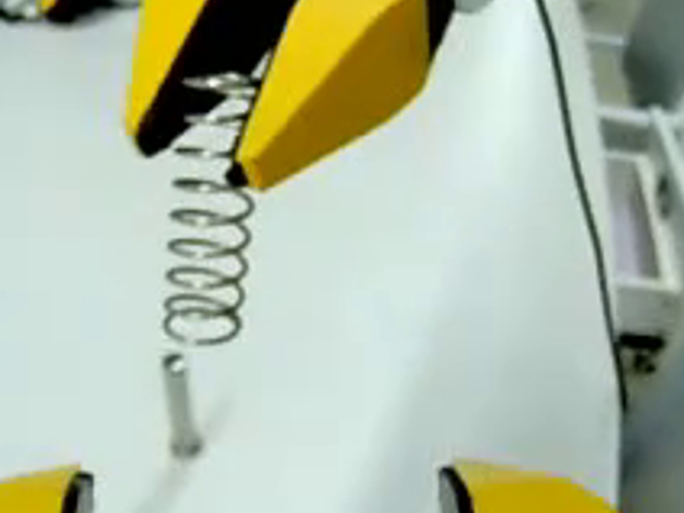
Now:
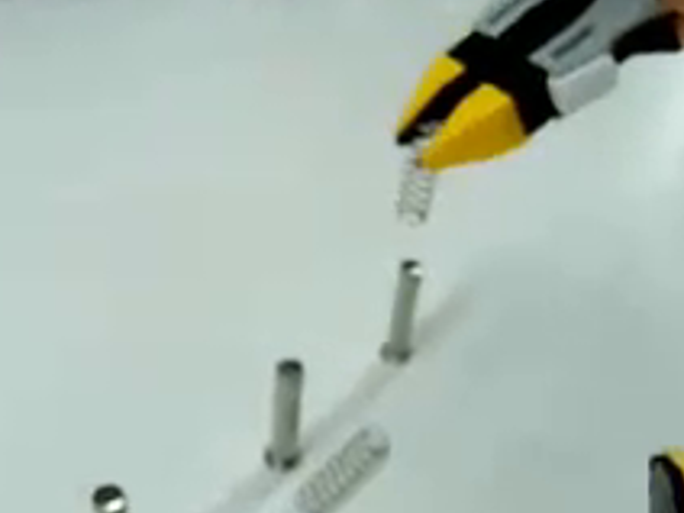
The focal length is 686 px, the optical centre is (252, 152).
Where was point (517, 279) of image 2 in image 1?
[320, 328]
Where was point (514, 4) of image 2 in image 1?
moved
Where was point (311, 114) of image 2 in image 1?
[92, 177]
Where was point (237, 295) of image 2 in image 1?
[21, 402]
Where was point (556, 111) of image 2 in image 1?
moved
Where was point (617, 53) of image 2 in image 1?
moved
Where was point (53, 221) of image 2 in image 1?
out of view
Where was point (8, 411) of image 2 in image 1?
out of view
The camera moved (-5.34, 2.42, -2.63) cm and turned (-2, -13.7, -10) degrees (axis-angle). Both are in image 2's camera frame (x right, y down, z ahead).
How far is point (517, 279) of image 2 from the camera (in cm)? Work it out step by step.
Same point in image 1: (320, 328)
Lens distortion: too large to triangulate
Depth ≈ 41.5 cm
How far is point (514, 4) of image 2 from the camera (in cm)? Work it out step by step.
Same point in image 1: it moved, so can't triangulate
Depth ≈ 32.1 cm
